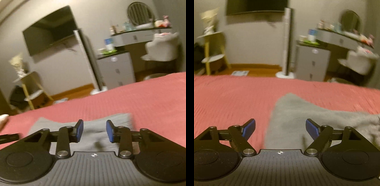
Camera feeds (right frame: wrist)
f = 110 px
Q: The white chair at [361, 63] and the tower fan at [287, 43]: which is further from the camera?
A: the tower fan
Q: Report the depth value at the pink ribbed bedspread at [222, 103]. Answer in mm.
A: around 281 millimeters
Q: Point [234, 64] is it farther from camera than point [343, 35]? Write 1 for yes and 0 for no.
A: 1
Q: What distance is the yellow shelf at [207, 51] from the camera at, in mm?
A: around 1140 millimeters
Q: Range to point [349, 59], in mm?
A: around 1101 millimeters
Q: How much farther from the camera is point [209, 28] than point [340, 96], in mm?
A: around 640 millimeters
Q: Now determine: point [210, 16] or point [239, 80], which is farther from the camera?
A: point [210, 16]
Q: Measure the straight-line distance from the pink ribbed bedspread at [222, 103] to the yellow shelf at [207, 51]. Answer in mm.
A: around 1423 millimeters
